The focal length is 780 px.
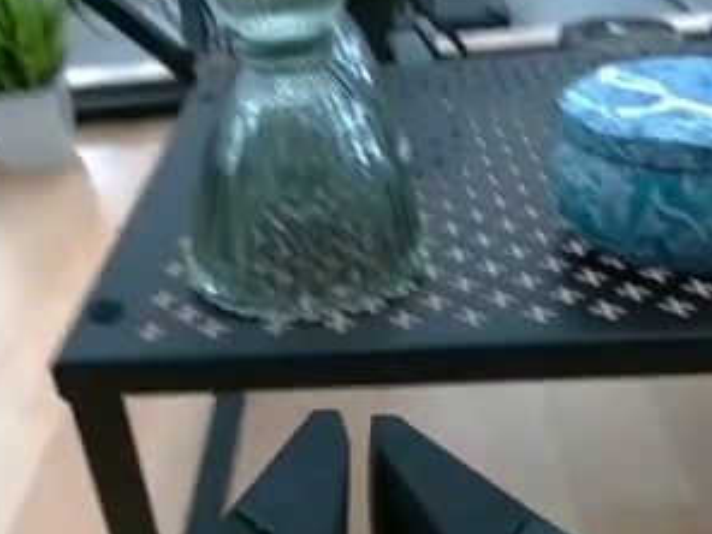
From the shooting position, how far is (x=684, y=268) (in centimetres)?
19.4

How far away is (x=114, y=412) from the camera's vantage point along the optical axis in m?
0.19

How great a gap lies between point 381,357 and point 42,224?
0.44m

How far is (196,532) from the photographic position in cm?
29.6

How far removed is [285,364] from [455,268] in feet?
0.18

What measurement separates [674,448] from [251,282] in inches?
8.76

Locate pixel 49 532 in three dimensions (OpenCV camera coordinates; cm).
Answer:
(-12.4, 10.7, 30.0)

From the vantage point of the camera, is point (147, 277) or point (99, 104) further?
point (99, 104)

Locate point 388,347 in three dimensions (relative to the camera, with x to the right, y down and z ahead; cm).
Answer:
(0.7, 1.9, 18.1)

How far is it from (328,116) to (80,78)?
2.079ft

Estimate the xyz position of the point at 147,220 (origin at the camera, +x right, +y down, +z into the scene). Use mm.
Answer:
(-66, -15, 244)

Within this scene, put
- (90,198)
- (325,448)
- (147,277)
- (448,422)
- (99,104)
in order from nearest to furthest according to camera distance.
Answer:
(325,448), (147,277), (448,422), (90,198), (99,104)

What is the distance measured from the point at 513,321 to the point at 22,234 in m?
0.44

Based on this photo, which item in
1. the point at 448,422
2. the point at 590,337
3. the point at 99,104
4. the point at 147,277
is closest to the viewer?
the point at 590,337

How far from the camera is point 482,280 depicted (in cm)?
20.3

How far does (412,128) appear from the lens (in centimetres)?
28.9

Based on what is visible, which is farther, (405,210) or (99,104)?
(99,104)

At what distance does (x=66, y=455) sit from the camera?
339 mm

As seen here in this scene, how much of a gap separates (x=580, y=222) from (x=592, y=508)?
15.0 centimetres

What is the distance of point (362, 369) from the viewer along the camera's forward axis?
182 millimetres

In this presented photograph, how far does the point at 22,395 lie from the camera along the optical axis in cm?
37.7

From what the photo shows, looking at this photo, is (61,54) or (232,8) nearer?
(232,8)

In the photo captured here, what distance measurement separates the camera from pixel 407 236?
20.2 centimetres
